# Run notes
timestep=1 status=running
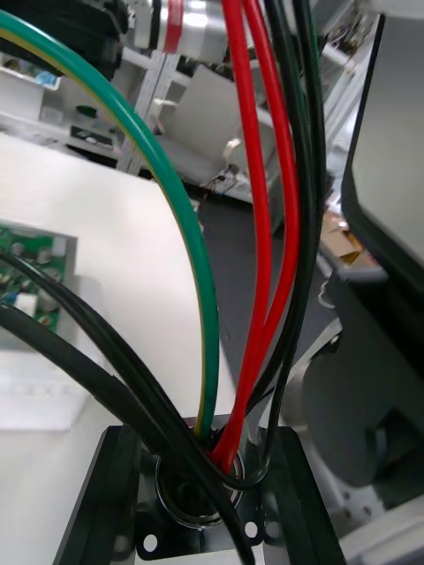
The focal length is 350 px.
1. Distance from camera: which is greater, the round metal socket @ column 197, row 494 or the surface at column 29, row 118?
The surface at column 29, row 118
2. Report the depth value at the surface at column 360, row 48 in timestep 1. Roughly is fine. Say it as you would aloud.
Two hundred fifty-eight centimetres
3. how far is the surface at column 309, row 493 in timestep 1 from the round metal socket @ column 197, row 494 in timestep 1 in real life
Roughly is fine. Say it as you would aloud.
Three centimetres
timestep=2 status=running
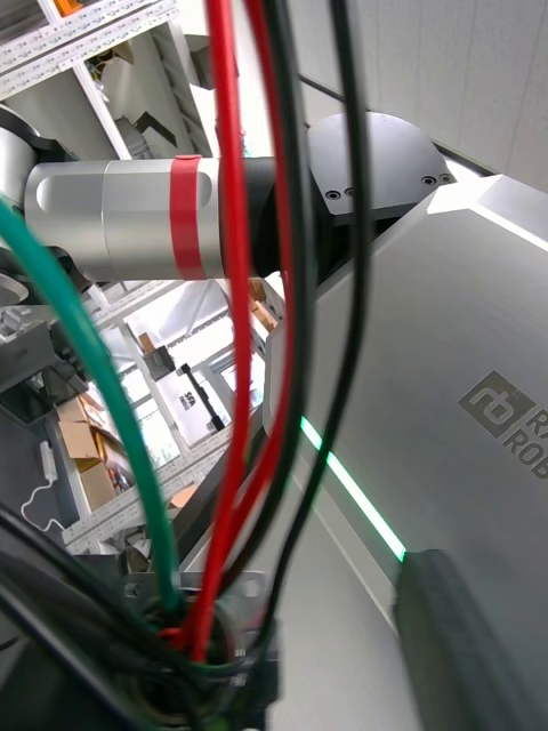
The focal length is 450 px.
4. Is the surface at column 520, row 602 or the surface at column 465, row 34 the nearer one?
The surface at column 520, row 602
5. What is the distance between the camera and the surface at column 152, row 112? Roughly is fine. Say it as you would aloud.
Two hundred seventy centimetres
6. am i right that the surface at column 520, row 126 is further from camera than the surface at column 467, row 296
Yes
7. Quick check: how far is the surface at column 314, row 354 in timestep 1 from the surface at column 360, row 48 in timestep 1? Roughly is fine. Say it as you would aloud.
Three hundred six centimetres
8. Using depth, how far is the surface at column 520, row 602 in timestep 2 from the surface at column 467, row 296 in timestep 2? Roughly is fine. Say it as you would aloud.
Ten centimetres
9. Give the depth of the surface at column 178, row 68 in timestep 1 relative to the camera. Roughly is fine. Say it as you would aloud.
Two hundred thirty-three centimetres
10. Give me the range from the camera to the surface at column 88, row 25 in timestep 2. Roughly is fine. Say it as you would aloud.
One hundred ninety-nine centimetres
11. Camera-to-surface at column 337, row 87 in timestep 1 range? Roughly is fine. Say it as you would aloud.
Two hundred seventy-two centimetres
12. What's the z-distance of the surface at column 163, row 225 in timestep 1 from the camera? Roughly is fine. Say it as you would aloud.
Eighty-four centimetres
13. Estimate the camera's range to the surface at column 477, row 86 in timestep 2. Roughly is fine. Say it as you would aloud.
Two hundred twenty-eight centimetres
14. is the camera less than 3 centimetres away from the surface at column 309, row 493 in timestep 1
No
